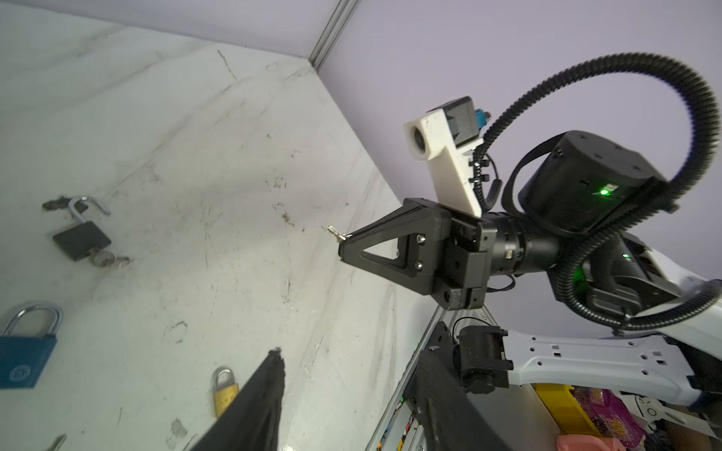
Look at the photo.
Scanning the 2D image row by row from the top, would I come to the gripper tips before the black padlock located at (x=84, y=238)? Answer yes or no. no
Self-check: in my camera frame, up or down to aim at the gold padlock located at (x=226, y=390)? down
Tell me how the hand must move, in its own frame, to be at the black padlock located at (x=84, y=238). left 10.7 in, down 1.7 in, forward 6.5 in
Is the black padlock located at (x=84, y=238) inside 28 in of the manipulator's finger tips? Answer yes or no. yes
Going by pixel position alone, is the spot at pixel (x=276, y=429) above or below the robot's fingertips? below
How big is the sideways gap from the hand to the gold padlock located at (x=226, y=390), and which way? left 5.4 in
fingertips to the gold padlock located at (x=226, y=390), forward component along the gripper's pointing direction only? ~4.4 in
